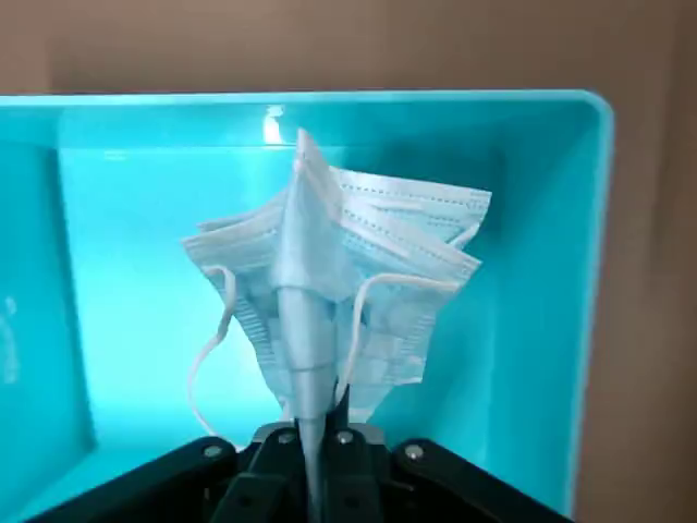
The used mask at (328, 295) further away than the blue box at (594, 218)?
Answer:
no
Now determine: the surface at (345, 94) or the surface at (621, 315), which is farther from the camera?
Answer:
Looks like the surface at (621, 315).
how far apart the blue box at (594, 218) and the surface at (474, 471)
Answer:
Looks like 12.4 cm.
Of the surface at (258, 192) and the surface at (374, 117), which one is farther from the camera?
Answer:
It would be the surface at (258, 192).
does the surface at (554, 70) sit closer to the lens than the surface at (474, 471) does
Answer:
no
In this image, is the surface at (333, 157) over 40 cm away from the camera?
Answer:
no
